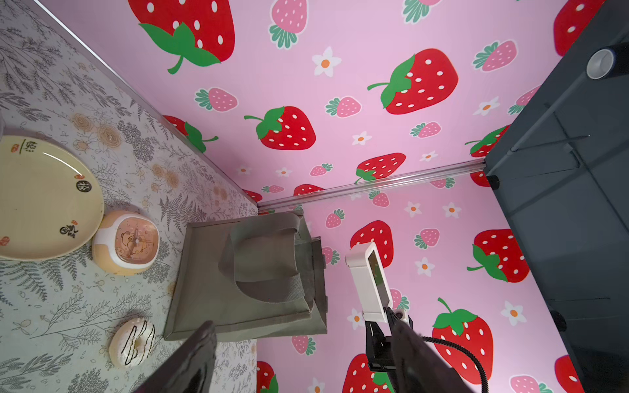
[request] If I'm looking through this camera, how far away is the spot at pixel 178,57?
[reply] 42.9 cm
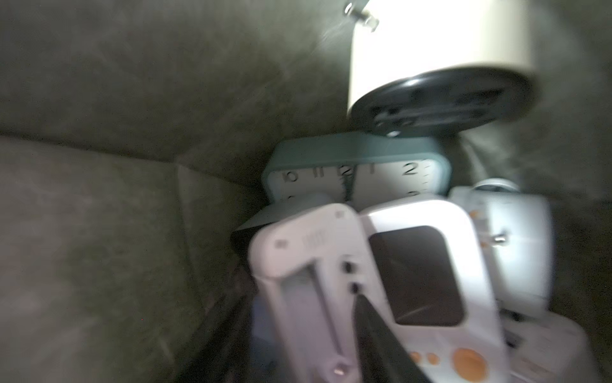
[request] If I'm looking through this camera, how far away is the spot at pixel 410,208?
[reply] 11.5 cm
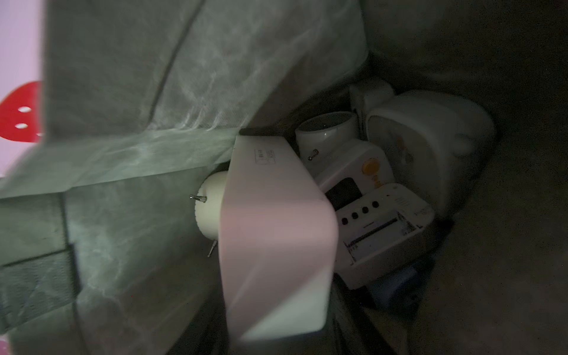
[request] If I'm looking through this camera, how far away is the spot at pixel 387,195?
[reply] 17.2 cm
